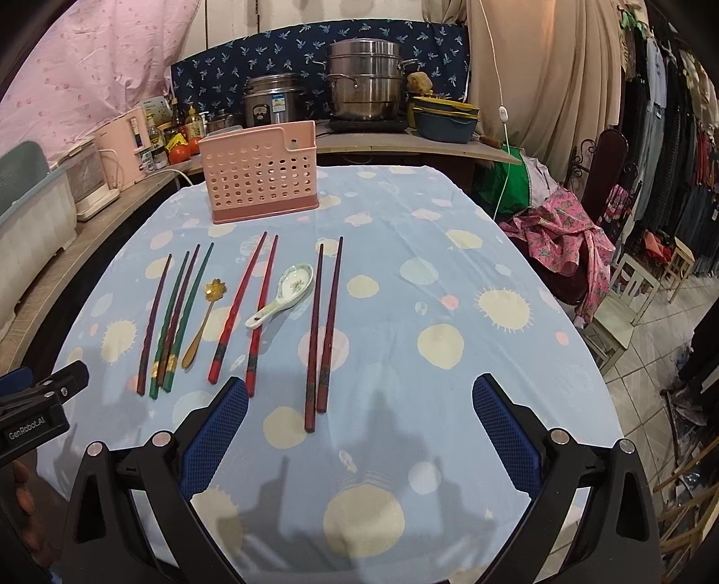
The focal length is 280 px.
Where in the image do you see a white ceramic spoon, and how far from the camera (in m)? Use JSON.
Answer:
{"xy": [283, 292], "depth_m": 0.293}

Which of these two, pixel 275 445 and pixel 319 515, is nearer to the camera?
pixel 319 515

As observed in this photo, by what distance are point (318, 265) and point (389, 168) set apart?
1.389 ft

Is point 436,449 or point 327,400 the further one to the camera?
point 327,400

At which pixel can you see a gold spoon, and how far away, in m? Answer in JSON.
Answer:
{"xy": [193, 352], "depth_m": 0.232}

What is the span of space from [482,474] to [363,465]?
3.44 inches

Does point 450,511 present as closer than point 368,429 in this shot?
Yes

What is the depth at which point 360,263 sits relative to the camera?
1.085 ft

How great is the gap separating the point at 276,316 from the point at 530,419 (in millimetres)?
245

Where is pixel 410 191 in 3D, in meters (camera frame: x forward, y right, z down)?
(0.502, 0.095, -0.213)

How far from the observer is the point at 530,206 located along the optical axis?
0.866 metres

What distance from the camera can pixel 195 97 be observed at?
3.046ft

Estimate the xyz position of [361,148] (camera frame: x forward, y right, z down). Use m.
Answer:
(0.707, 0.001, -0.438)

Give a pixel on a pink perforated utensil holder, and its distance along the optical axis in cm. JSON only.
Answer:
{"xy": [261, 173], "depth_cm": 38.2}

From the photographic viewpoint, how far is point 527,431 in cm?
6.9

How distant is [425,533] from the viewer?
5.20 inches

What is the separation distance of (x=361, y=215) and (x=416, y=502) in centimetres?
38.4

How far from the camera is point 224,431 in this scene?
8.6cm

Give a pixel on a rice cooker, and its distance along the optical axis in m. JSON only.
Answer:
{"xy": [274, 106], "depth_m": 0.816}

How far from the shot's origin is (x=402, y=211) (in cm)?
43.3

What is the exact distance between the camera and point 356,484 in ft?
0.525
